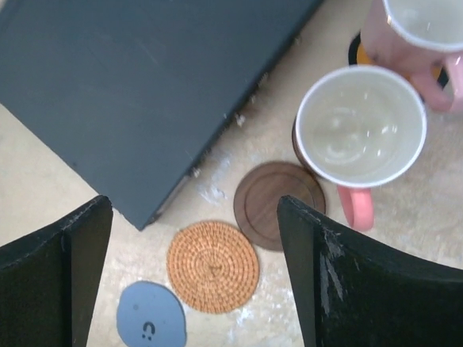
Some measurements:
If the robot picked up the brown coaster at pixel (212, 257), it would carry it to the pink cup at pixel (440, 11) by moving it to the right in the frame.
Sliding the pink cup at pixel (440, 11) over to the brown coaster at pixel (212, 257) would move it in the image in this vertical direction: down.
